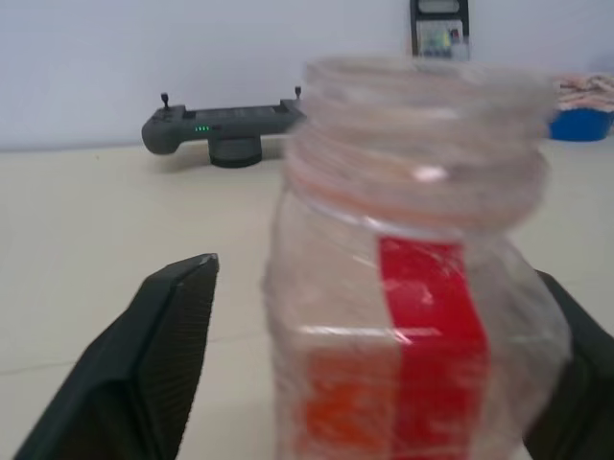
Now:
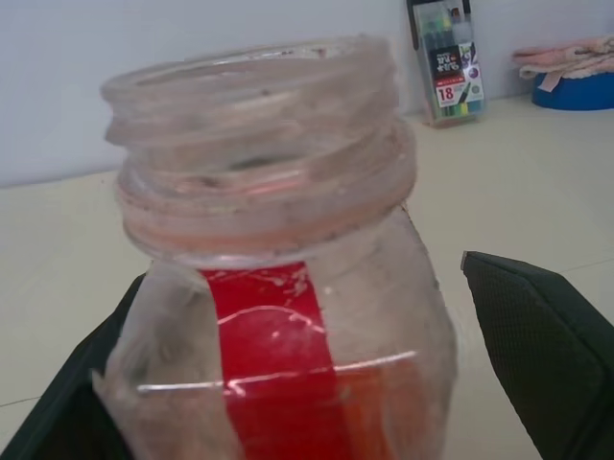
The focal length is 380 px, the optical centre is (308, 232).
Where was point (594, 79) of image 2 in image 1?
[575, 112]
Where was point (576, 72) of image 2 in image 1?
[559, 104]
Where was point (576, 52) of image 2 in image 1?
[561, 85]
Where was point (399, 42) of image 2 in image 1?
[399, 54]
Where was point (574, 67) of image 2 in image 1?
[558, 99]
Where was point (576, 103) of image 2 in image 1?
[556, 132]
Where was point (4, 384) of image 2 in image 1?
out of view
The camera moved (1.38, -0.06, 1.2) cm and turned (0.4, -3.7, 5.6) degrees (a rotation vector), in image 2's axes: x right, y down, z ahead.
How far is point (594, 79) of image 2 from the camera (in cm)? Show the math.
Same point in image 1: (575, 112)
Lens distortion: small
Without the rotation = (575, 112) rotated by (-0.4, 3.7, -5.6) degrees = (599, 81)
Disparity in x = 599 - 594 = 5 px, too small to triangulate
Depth: about 46.8 cm
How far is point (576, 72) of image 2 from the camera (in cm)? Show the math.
Same point in image 1: (559, 104)
Lens distortion: small
Without the rotation = (559, 104) rotated by (-0.4, 3.7, -5.6) degrees = (581, 75)
Disparity in x = 581 - 576 = 5 px, too small to triangulate
Depth: about 46.8 cm
